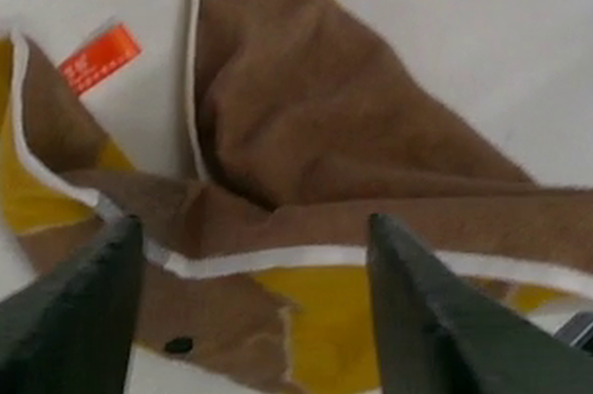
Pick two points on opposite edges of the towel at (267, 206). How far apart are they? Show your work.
Real size ≈ 17.1 cm
Edges: (166, 354), (382, 41)
Size in the image = √((382 - 166)² + (354 - 41)²) = 380 px
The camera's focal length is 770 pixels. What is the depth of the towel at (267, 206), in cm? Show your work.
Distance = focal length · real size / size in the image = 770 · 17.1 / 380 = 34.7 cm
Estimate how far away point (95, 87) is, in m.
0.319
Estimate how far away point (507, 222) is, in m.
0.248
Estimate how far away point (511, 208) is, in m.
0.251
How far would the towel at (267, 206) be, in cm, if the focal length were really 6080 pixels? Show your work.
Distance = focal length · real size / size in the image = 6080 · 17.1 / 380 = 273.6 cm
